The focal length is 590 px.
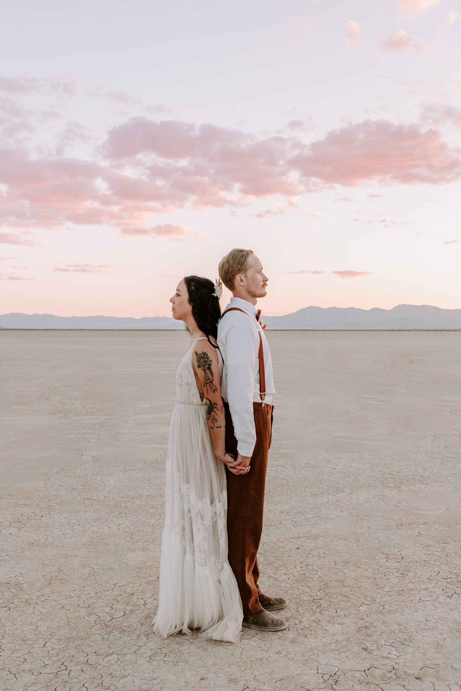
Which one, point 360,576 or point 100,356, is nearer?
point 360,576

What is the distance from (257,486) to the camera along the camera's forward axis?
3.35 m

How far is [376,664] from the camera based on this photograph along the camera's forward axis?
2902 mm

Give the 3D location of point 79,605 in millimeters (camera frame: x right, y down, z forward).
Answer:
(-902, 1555, 3506)

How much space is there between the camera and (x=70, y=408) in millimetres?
11328

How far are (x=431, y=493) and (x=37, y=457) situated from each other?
15.2ft

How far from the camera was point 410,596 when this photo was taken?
143 inches

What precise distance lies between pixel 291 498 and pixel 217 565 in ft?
7.90

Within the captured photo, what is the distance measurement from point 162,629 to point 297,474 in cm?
351

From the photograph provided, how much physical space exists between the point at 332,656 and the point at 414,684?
0.41 meters

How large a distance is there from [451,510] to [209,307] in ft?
10.7

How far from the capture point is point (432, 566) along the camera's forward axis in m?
4.04

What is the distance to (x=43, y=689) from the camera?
2.70m

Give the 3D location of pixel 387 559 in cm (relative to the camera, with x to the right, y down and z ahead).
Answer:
(111, 152, 418)

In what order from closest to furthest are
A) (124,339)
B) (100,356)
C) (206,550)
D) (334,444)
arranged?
1. (206,550)
2. (334,444)
3. (100,356)
4. (124,339)

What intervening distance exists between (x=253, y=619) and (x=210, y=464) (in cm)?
91

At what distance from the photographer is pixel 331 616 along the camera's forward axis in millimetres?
3395

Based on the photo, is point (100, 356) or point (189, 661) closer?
point (189, 661)

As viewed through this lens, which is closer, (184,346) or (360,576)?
(360,576)

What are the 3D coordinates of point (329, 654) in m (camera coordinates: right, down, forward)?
(0.50, 1.57, 2.99)

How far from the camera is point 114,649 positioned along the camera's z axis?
120 inches

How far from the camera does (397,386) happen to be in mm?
15156

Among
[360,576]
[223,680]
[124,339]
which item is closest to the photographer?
[223,680]
